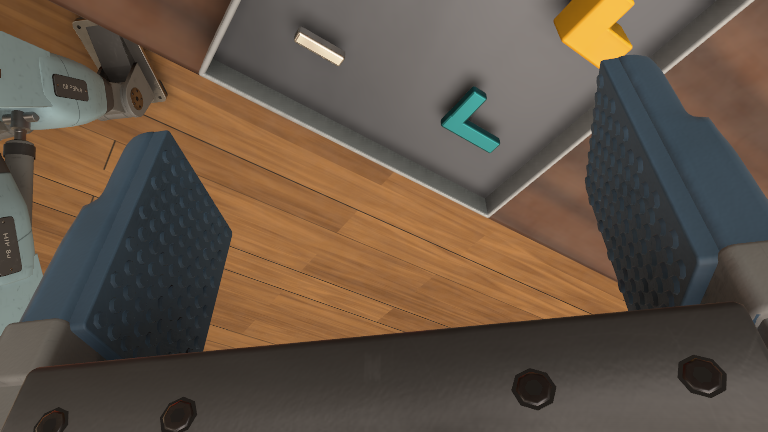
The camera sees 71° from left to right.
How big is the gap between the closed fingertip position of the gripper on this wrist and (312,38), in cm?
24.2

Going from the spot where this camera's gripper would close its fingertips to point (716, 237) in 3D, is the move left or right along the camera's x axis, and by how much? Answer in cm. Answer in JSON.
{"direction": "right", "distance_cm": 4.6}

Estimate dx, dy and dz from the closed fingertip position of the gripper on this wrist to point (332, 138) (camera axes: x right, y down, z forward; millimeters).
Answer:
(-39, -44, 271)

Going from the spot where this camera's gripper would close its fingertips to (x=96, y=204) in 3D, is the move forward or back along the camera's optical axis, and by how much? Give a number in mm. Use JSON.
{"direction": "back", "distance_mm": 22}

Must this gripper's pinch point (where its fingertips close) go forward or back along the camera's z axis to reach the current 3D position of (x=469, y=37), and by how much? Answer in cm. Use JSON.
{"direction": "forward", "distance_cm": 23.1}

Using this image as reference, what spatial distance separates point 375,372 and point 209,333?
2318mm

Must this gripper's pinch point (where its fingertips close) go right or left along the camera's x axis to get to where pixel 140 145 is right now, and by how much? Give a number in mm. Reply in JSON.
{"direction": "left", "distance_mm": 55}

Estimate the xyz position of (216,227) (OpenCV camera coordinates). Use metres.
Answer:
(-0.044, 0.003, 0.140)

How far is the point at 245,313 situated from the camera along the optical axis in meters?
2.10

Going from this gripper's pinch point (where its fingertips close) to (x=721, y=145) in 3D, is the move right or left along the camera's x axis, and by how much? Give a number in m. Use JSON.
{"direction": "right", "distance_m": 0.054}

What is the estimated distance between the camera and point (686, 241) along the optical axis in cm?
7.8

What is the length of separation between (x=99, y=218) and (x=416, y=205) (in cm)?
154.8

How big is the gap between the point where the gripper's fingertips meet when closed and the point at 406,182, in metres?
1.45

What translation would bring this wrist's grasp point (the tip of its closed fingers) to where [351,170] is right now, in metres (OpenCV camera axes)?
(-0.094, -0.116, 1.407)

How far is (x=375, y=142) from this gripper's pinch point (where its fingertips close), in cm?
30.2

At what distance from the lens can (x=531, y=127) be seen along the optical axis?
1.372ft

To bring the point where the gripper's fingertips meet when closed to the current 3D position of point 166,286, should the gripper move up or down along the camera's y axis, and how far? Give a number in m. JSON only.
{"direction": "down", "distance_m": 0.029}

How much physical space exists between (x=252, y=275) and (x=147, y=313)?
73.59 inches

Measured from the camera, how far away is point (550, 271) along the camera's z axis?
6.224ft

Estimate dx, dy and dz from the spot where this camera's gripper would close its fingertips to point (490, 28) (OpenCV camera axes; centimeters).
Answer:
(7.0, -11.1, 22.6)
